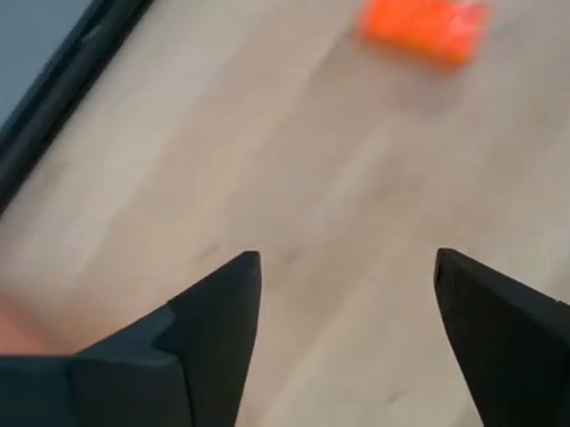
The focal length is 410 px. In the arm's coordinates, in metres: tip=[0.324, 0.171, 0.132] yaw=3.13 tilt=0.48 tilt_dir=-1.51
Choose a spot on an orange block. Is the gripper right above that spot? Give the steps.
Orange block: at (430, 23)
Where the gripper would land: (335, 263)
Error right in the image ~ 0.055 m
Error up in the image ~ 0.137 m
Image right, in the arm's axes = (cos(yaw), sin(yaw)) = (cos(3.13), sin(3.13)) = (-1.000, 0.012)
Image up, in the arm's axes = (-sin(yaw), cos(yaw)) = (-0.012, -1.000)
Move = error right * image right + error up * image up = 0.055 * (-1.000, 0.012) + 0.137 * (-0.012, -1.000) = (-0.057, -0.136) m
Target = tip + move = (0.324, 0.171) + (-0.057, -0.136) = (0.267, 0.035) m
Length of the move = sqrt((-0.057)**2 + (-0.136)**2) = 0.147 m
Lined up (within 0.02 m)? 0.147 >= 0.02, so no
